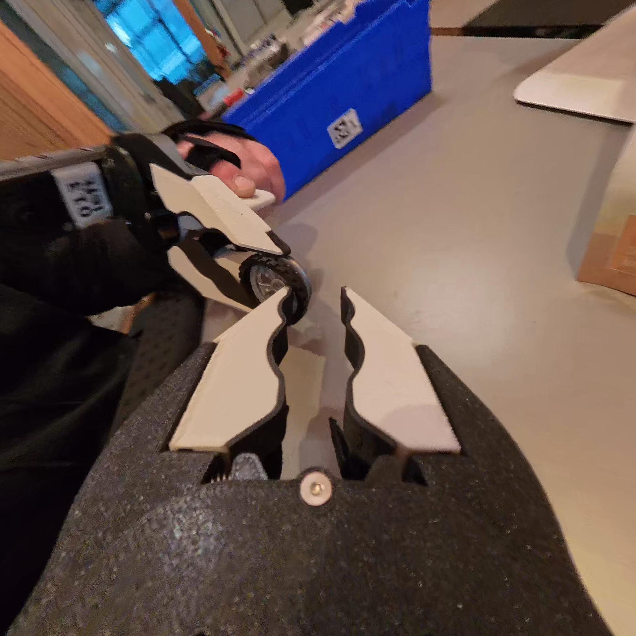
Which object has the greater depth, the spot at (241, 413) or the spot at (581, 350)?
the spot at (581, 350)
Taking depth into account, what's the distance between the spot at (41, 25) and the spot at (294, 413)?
198.3 inches
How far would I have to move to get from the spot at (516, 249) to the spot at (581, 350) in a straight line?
3.1 inches
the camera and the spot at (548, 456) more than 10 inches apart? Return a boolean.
false
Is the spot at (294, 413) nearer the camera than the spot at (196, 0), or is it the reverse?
the spot at (294, 413)
